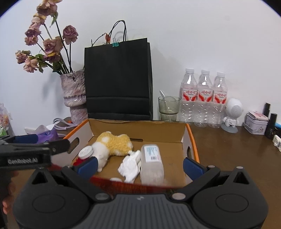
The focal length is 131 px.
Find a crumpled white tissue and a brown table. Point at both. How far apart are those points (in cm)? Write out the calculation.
Crumpled white tissue: pixel (131, 165), depth ≈ 26.7 cm
Brown table: pixel (228, 149), depth ≈ 35.1 cm
Difference in the image plane ≈ 30.5 cm
Depth difference = 35.1 - 26.7 = 8.4 cm
Distance = sqrt(difference in the image plane^2 + depth difference^2) = sqrt(30.5^2 + 8.4^2) = 31.6 cm
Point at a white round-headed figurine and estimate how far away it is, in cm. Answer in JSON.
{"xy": [231, 112], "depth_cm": 42.2}
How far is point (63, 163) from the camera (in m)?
0.296
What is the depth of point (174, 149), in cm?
37.5
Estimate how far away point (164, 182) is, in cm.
27.2
